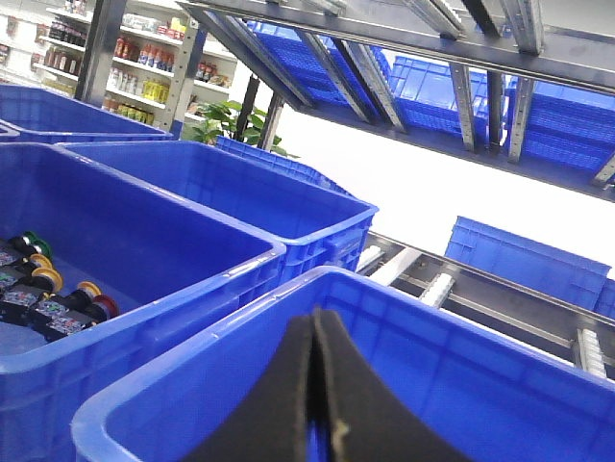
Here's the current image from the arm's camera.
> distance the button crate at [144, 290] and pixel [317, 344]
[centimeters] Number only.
57.3
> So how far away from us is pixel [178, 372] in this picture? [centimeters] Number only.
30.0
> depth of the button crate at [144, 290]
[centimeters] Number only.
62.3
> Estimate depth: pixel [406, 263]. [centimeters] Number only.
103.8
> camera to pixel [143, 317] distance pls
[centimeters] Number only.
34.0
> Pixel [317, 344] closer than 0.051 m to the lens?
No
